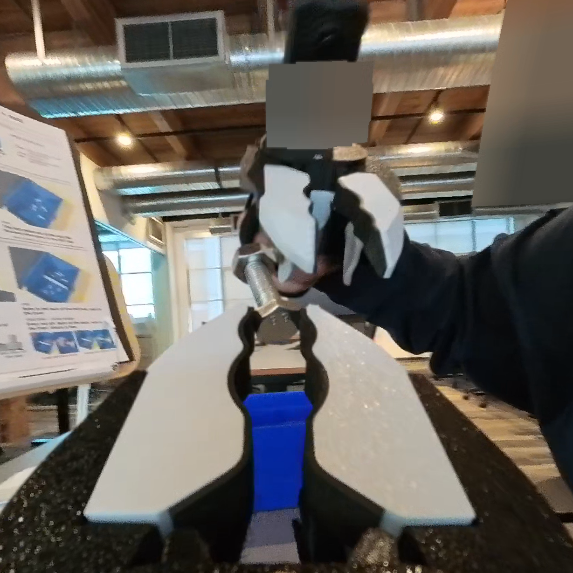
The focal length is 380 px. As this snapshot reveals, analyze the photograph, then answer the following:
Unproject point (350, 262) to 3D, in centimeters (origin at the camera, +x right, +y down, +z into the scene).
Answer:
(4.1, -1.3, 24.5)

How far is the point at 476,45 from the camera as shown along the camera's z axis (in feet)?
8.810

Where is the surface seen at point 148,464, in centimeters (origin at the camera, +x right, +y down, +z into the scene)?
(-2.6, 3.4, 6.7)

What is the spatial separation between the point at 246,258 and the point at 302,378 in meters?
1.801

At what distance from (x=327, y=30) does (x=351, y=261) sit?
12.9cm

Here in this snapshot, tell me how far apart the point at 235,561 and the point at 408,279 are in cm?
31.6

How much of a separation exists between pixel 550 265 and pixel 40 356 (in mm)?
603

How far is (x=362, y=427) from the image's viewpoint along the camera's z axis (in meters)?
0.077

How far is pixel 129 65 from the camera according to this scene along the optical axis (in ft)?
8.403

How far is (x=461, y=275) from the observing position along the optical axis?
1.304 ft

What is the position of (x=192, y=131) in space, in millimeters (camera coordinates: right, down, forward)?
(-1068, -1717, 4528)

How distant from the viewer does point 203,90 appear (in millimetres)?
2858

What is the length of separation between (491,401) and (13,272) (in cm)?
431.4

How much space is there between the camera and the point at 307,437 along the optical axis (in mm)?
75

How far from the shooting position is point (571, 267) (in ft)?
1.054

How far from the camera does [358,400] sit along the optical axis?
0.276 feet

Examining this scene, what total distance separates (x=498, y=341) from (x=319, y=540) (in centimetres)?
25.7

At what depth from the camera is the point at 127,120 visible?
14.283 feet
